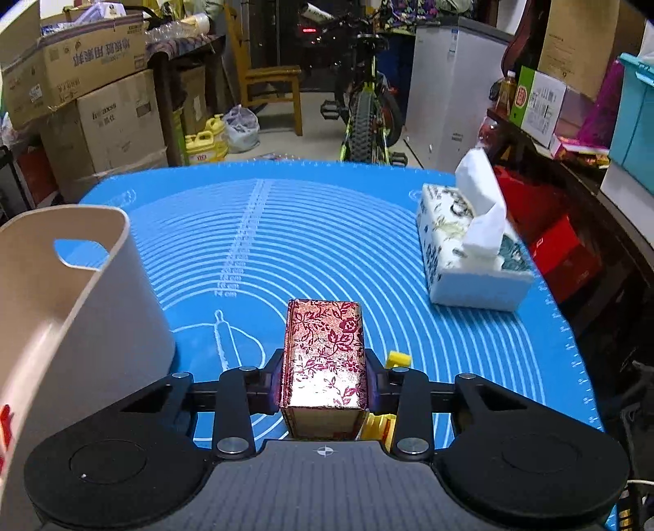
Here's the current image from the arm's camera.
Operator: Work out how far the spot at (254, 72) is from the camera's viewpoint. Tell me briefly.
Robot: Close to 150 centimetres.
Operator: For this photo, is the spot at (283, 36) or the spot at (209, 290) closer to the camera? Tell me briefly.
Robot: Looks like the spot at (209, 290).
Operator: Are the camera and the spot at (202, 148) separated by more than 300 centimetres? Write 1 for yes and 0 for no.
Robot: 0
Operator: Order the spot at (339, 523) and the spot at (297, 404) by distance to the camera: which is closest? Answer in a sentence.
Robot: The spot at (339, 523) is nearer.
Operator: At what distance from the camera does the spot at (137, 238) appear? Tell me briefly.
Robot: About 32 centimetres from the camera.
